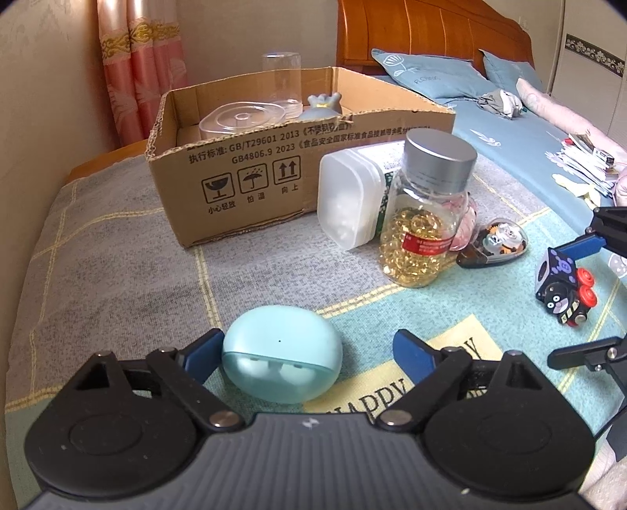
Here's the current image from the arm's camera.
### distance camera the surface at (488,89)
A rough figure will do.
The surface at (488,89) sits about 1040 millimetres away.

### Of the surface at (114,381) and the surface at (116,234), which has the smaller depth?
The surface at (114,381), it seems.

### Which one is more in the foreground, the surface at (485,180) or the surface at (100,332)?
The surface at (100,332) is closer to the camera.

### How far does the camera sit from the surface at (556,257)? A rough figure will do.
About 159 millimetres.

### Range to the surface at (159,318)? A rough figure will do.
Around 160 millimetres.

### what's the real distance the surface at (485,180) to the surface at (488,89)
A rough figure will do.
Roughly 1264 millimetres.

